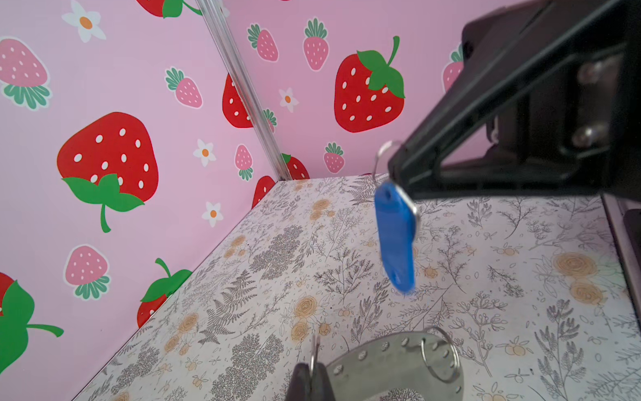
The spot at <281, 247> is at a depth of five hundred eighty-one millimetres.
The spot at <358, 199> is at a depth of six hundred twenty-two millimetres.
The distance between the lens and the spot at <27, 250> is four hundred thirty-three millimetres.
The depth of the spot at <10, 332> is four hundred eight millimetres.
